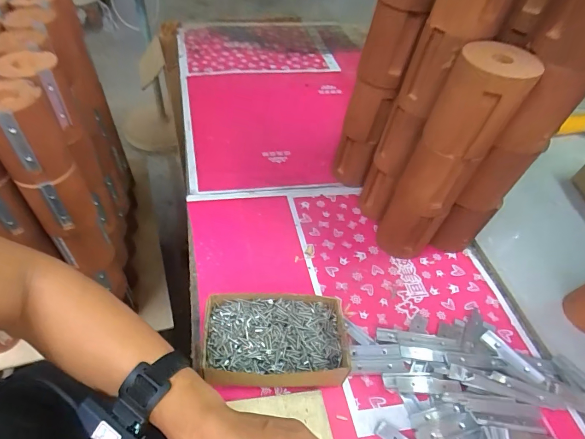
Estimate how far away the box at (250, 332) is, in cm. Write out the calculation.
Edge pixels: (204, 340), (348, 340)
True size ≈ 18.3 cm
Apparent size = 348 - 204 = 144 px
Focal length ≈ 360 px
Depth = focal length × true size / apparent size = 360 × 18.3 / 144 = 45.8 cm
